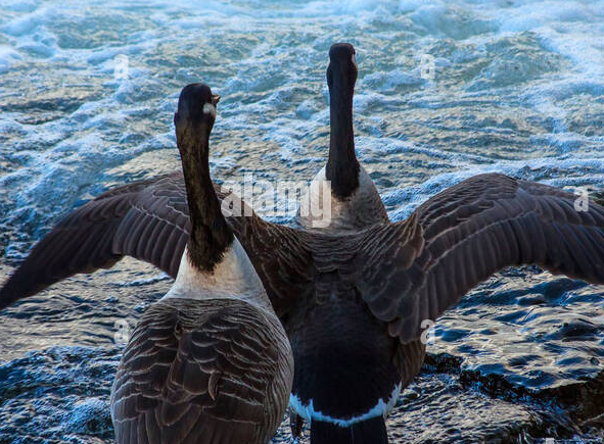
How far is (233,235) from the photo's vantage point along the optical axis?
4.89 metres

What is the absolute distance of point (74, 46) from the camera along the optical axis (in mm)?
12031

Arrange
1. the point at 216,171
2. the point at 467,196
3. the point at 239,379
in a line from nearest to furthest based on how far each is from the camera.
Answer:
the point at 239,379 → the point at 467,196 → the point at 216,171

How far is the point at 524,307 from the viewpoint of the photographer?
20.1 ft

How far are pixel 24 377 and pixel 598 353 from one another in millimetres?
3074

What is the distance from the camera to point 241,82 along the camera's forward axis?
35.5 ft

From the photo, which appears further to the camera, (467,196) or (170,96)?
(170,96)

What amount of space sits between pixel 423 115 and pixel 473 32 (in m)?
2.92

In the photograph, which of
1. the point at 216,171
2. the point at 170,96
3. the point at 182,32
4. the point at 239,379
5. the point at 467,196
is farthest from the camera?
the point at 182,32

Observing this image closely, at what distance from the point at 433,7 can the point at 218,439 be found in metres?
9.81

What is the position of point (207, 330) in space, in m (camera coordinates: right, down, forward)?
(-0.40, 0.46, 4.35)

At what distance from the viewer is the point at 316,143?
9.27 metres

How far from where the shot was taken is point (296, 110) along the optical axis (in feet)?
33.1

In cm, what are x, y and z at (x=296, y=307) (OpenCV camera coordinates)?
(-3, 44, 520)

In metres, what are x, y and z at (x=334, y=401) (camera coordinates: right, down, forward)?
(0.15, 0.81, 4.59)

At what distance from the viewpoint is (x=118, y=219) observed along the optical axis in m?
6.05

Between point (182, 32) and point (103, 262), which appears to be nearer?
point (103, 262)

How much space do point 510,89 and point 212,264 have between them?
21.1ft

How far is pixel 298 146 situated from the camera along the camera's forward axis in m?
9.22

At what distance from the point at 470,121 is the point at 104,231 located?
4629 millimetres

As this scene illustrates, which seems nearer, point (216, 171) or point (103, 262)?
point (103, 262)

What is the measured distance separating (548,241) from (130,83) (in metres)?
6.45

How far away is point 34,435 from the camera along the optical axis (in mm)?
5036
